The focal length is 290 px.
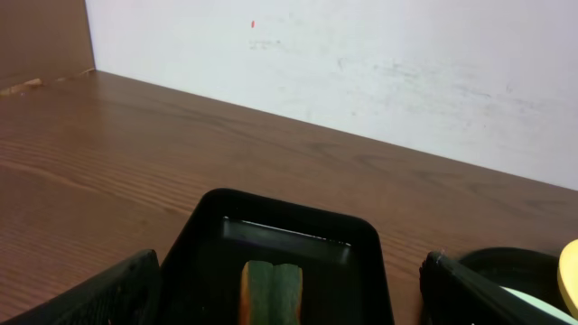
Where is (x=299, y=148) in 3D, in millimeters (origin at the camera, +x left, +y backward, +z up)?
(-14, -520, 26)

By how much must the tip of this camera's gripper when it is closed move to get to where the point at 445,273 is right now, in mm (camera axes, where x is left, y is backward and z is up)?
(-44, 14, 3)

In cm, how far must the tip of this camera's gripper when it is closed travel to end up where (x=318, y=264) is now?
22.5

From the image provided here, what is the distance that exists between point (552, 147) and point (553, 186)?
0.276ft

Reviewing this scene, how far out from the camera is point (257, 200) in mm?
319

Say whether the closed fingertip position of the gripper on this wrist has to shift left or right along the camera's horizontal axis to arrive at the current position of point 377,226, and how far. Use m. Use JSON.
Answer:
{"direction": "right", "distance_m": 0.113}

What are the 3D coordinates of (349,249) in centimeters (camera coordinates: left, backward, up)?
(-6.6, -32.8, -9.7)

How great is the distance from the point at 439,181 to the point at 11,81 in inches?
30.27

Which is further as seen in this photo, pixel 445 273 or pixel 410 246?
pixel 410 246

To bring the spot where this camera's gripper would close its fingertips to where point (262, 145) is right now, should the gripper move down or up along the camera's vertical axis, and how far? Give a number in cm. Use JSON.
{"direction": "up", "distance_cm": 6.3}

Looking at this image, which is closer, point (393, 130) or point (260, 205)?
point (260, 205)

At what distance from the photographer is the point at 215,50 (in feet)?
1.923

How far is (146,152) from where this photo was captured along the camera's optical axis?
0.431m

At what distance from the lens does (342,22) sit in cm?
51.9

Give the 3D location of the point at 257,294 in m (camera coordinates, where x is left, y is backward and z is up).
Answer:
(0.026, -0.232, -0.104)

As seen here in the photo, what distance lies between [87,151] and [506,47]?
0.678 metres

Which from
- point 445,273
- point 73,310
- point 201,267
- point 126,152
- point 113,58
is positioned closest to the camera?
point 73,310

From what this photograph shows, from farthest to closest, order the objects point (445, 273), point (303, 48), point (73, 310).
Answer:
1. point (303, 48)
2. point (445, 273)
3. point (73, 310)

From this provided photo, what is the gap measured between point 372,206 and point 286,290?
0.712 ft

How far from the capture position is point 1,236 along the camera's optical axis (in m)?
0.273

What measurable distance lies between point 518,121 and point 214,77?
1.960 feet

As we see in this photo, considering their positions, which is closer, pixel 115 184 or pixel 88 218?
pixel 88 218

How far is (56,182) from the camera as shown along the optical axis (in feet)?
1.129

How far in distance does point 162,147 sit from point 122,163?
65mm

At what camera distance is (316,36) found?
21.18 inches

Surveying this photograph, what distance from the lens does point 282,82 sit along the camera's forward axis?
592 millimetres

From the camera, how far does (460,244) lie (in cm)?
38.0
